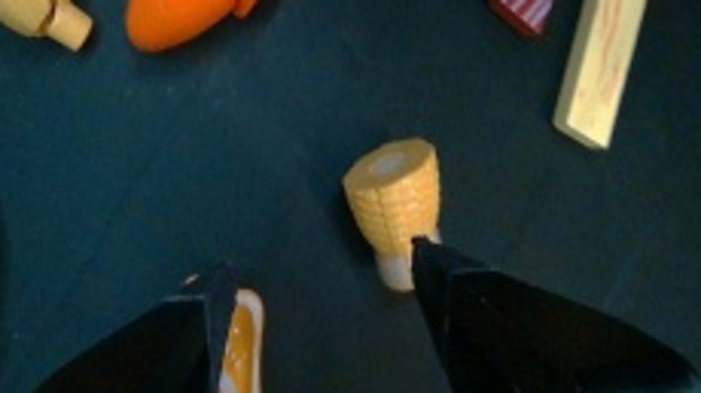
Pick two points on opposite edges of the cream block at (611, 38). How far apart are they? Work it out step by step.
Real span ~ 3.0 cm
Endpoints: (578, 30), (634, 45)
Apparent span = sqrt((634 - 578)**2 + (45 - 30)**2) = 58 px
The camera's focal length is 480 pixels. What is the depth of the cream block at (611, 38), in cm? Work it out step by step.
Distance = focal length * real span / apparent span = 480 * 3.0 / 58 = 24.8 cm
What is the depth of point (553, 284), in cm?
24.6
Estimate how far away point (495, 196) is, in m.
0.23
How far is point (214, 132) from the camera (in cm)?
20.5
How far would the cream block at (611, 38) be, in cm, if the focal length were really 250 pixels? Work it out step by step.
Distance = focal length * real span / apparent span = 250 * 3.0 / 58 = 12.9 cm
